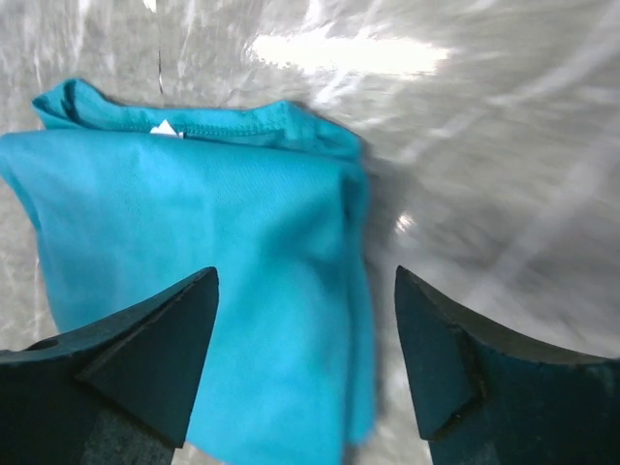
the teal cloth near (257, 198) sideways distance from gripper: left 2.0 cm
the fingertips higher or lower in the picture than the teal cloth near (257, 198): lower
